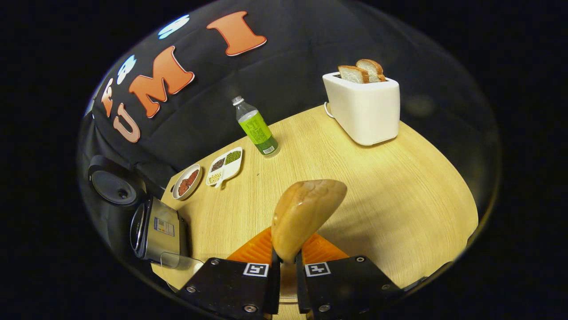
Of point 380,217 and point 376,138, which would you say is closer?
point 380,217

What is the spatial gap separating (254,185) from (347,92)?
315mm

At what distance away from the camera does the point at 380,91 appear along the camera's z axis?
6.95 inches

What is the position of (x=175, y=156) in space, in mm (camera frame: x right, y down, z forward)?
(-631, -46, 640)

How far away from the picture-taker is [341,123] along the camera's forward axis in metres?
0.347

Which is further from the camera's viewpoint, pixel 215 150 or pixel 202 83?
pixel 215 150

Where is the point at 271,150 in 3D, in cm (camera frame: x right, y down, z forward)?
(-3.7, -4.1, 38.5)

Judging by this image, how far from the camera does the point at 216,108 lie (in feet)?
1.657

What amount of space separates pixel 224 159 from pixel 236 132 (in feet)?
0.633

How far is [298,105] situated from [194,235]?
0.653m

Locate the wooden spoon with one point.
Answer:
[304, 214]

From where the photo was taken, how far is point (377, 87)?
174mm

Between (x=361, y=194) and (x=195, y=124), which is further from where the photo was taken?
(x=195, y=124)

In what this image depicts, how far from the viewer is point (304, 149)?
368mm

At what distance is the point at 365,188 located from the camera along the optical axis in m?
0.221

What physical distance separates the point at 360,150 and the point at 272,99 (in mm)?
411

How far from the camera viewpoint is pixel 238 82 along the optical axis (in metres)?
0.442

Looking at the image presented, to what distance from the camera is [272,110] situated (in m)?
0.556
